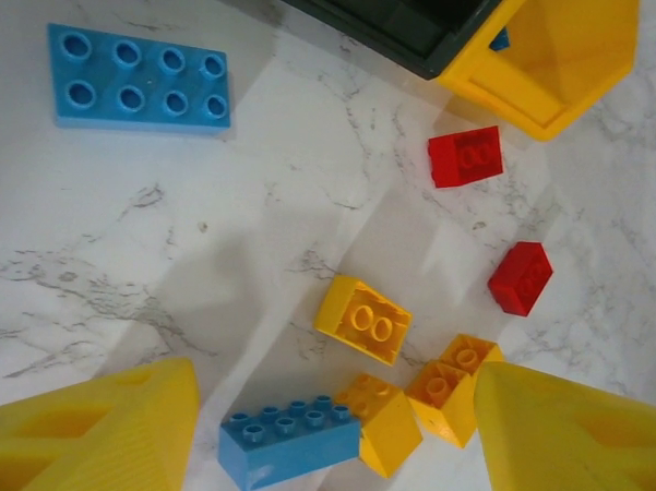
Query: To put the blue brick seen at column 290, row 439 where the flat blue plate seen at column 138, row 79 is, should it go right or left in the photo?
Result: left
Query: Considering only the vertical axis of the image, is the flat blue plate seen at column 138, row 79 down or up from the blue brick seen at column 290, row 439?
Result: up
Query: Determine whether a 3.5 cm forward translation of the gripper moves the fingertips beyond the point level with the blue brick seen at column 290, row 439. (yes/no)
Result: No.
